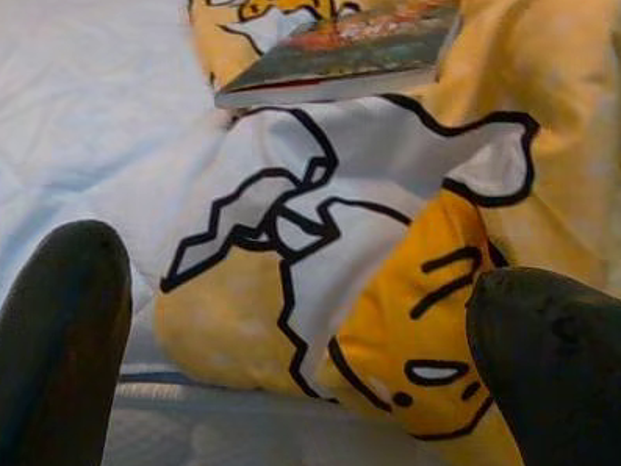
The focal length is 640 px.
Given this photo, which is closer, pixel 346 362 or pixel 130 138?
pixel 346 362

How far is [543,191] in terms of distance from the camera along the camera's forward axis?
28.4cm

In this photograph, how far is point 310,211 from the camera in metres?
0.34

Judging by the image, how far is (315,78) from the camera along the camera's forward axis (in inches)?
15.37

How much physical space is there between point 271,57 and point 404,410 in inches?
11.22

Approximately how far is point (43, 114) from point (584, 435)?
0.45 m

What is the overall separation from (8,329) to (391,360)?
0.25m

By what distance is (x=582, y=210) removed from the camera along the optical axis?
27.7 centimetres

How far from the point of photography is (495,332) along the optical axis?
9.9 centimetres

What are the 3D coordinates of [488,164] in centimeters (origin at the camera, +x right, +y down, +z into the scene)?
(8.2, -3.2, 30.7)

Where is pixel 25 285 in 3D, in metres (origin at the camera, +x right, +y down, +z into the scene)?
(-0.035, 0.006, 0.075)

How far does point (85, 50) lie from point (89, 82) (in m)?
0.07

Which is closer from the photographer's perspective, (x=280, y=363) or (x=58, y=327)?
(x=58, y=327)

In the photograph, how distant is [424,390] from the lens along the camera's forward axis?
0.30 meters

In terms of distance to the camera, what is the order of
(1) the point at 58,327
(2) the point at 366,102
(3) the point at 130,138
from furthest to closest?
1. (3) the point at 130,138
2. (2) the point at 366,102
3. (1) the point at 58,327

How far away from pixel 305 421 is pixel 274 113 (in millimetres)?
179

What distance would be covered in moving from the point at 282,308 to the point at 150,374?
0.09 m

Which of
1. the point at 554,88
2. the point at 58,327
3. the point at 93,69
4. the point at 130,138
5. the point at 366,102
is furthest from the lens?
the point at 93,69

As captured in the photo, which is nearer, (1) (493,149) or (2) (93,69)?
(1) (493,149)

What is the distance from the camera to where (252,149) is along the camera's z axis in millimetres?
362

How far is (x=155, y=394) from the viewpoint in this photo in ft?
1.20

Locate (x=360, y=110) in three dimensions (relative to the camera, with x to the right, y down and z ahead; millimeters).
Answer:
(26, -67, 352)

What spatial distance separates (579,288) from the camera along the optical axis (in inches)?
3.38
